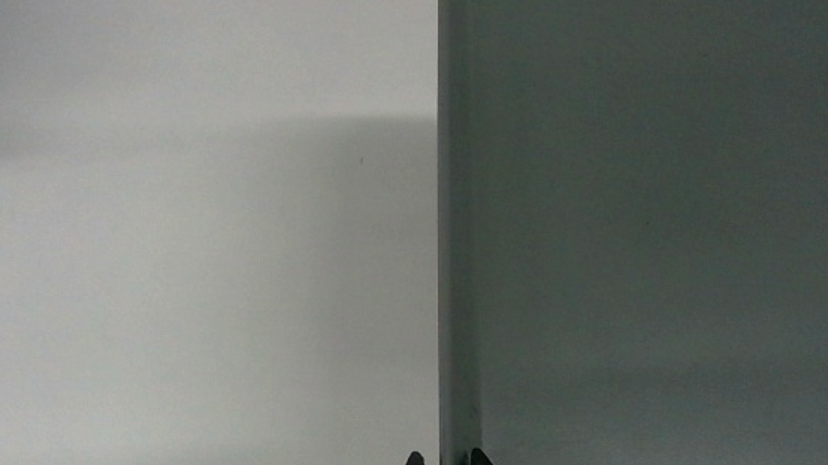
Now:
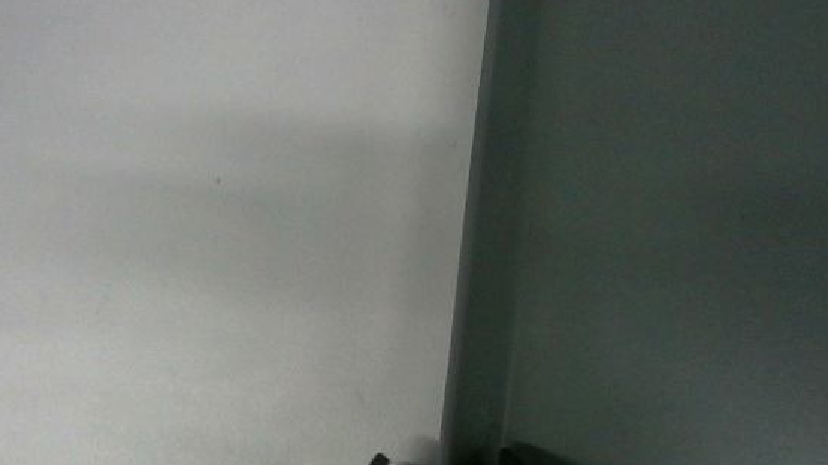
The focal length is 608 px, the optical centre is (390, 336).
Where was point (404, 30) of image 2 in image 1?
[311, 50]
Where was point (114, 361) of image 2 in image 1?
[219, 164]
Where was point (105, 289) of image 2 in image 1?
[210, 141]
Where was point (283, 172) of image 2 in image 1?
[276, 96]
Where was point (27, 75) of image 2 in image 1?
[158, 73]
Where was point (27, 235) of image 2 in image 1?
[169, 127]
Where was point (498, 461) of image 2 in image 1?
on the gripper
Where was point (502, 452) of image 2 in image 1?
on the gripper
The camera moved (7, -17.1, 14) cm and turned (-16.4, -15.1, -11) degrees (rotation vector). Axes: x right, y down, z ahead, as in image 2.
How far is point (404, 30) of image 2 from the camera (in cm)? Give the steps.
In image 1: (311, 50)
Lens distortion: small
Corrected for the turn = (311, 50) rotated by (16.4, 15.1, 11) degrees = (561, -206)
Disparity in y = -206 - 30 = -236 px
Pixels from centre = -206 - 336 = -542 px
Depth = (focal length * move down - pixels from centre * move ahead) / disparity = (608 * (-17.1) - (-542) * 14) / (-236) = (-10396.8 - (-7588)) / (-236) = -2808.8 / (-236) = 11.9 cm
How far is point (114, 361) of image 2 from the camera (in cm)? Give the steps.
In image 1: (219, 164)
Lens distortion: small
Corrected for the turn = (219, 164) rotated by (16.4, 15.1, 11) degrees = (429, -55)
Disparity in y = -55 - 361 = -416 px
Pixels from centre = -55 - 336 = -391 px
Depth = (focal length * move down - pixels from centre * move ahead) / disparity = (608 * (-17.1) - (-391) * 14) / (-416) = (-10396.8 - (-5474)) / (-416) = -4922.8 / (-416) = 11.8 cm
